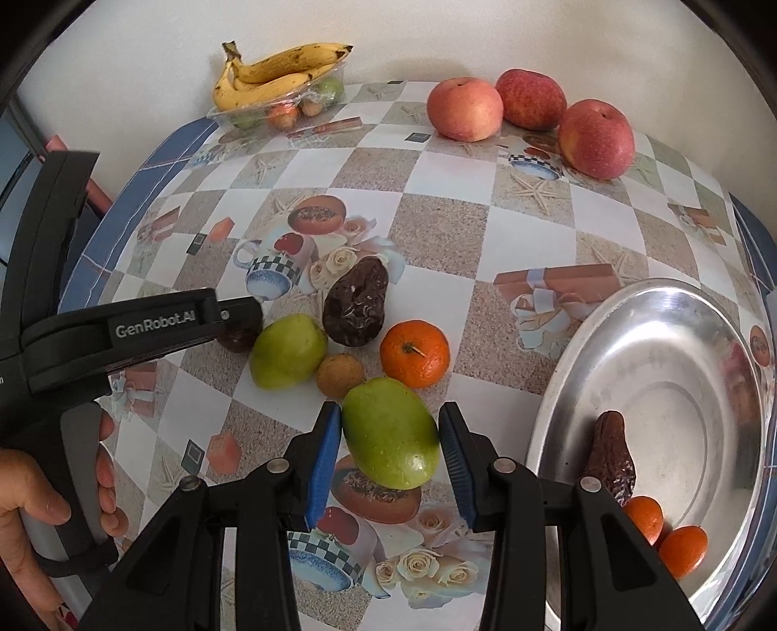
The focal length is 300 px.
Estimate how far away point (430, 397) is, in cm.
16.8
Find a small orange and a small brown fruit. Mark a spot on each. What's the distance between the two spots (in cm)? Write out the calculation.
Small orange: at (413, 349), depth ~ 14.9 cm
Small brown fruit: at (341, 371), depth ~ 16.0 cm
Gap in the image plane ~ 4.0 cm
Depth gap = 16.0 - 14.9 = 1.1 cm
Total distance = sqrt(gap in the image plane**2 + depth gap**2) = sqrt(4.0**2 + 1.1**2) = 4.1 cm
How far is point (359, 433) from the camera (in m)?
0.116
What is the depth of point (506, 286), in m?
0.181
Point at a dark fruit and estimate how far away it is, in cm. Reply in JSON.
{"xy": [611, 463], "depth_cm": 10.8}
